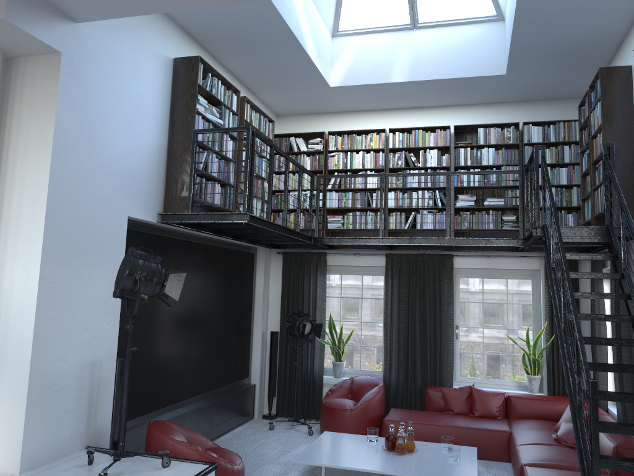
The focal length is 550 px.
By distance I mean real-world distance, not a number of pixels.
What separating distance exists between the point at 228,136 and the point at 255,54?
39.6 inches

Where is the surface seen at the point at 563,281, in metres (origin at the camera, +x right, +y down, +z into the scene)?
(1.93, 0.51, 4.30)

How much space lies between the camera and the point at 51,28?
13.2 feet

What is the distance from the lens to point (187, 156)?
544 cm

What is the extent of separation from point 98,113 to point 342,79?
3.65 meters

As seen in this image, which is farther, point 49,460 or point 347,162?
point 347,162

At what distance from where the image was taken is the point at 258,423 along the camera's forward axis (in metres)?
7.50

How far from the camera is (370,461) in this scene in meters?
5.20

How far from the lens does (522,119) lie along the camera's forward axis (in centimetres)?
762

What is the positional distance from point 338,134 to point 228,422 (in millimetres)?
4274

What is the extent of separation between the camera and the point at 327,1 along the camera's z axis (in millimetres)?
6792

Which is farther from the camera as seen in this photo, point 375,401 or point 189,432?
point 375,401

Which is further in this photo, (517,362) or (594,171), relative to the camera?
(517,362)

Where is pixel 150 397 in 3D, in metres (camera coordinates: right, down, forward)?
(-1.65, 1.79, 5.42)

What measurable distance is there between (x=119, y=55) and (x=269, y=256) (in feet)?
13.6

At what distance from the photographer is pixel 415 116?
8.03 meters

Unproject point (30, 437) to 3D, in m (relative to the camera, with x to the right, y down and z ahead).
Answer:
(-1.99, 1.54, 3.80)

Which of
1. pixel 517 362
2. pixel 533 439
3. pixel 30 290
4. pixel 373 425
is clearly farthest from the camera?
pixel 517 362

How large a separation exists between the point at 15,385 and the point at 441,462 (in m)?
3.77

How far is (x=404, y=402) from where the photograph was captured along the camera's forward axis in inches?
293

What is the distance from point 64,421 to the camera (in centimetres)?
412

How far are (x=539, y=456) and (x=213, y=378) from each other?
3.73m

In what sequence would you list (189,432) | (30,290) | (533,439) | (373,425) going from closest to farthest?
(30,290)
(189,432)
(533,439)
(373,425)
